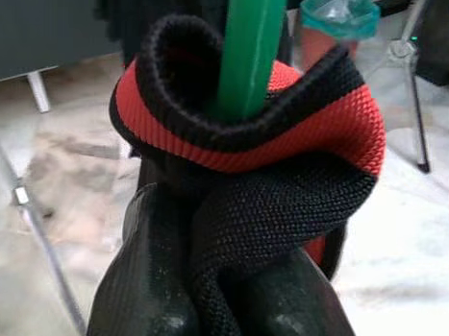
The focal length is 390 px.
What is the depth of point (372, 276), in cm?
92.2
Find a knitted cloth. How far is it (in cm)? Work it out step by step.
Location: (277, 179)
Opposite edges: (192, 216), (384, 145)
Apparent size = √((384 - 192)² + (216 - 145)²) = 205 px
Physical size ≈ 3.2 cm
Distance from the camera = focal length × physical size / apparent size = 390 × 3.2 / 205 = 6.1 cm
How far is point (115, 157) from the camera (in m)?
1.26
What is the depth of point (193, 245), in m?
0.06
